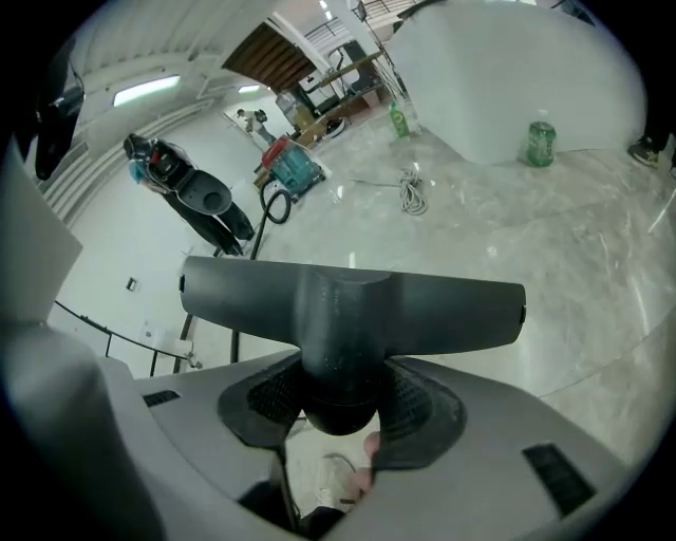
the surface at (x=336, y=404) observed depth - 0.07m.
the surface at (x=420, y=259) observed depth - 0.41m.
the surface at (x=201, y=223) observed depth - 1.26m.
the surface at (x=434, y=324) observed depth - 0.08m.
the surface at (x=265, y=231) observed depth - 1.24m.
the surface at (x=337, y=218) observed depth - 0.73m.
